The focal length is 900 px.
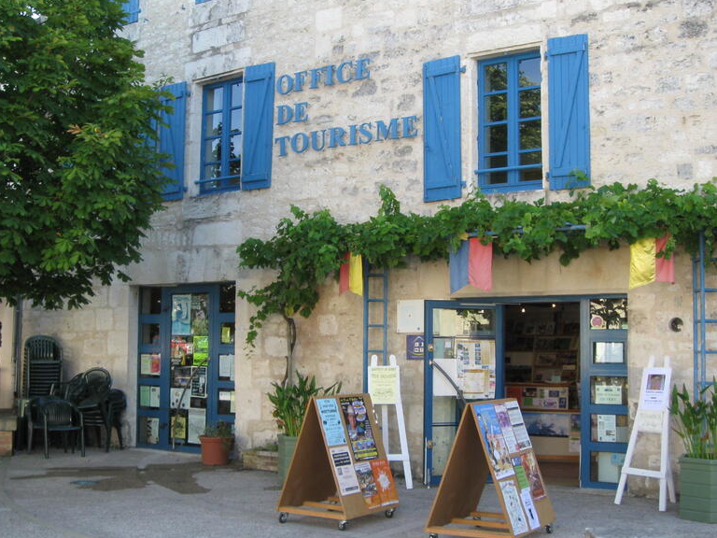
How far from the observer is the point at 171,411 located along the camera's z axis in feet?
39.2

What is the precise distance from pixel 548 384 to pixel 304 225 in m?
3.79

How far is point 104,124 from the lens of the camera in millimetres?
8717

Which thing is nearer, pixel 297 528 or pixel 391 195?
pixel 297 528

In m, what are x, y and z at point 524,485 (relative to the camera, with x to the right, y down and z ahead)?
(1.20, 1.56, 6.48)

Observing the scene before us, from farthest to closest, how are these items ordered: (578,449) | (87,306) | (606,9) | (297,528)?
1. (87,306)
2. (578,449)
3. (606,9)
4. (297,528)

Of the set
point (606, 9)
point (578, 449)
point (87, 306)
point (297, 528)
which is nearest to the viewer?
point (297, 528)

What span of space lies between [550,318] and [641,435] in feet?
11.5

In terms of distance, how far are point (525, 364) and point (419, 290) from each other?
2.67 metres

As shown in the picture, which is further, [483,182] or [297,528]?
[483,182]

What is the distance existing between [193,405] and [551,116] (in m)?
5.94

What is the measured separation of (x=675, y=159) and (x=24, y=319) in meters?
9.59

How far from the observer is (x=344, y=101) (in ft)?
33.8

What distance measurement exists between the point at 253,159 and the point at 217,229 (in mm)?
1012

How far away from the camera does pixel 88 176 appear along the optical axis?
8.36 m

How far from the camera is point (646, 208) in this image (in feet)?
25.4

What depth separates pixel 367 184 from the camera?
10024mm

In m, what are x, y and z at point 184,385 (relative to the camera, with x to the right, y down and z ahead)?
(-2.29, 1.53, 11.83)

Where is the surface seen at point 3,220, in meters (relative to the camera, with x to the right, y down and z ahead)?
(-3.17, -0.43, 8.03)

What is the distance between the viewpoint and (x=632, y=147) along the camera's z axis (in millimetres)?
8524

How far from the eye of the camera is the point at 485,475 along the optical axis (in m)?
6.72

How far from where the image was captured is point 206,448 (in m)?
10.7

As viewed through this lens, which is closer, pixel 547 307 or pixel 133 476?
pixel 133 476
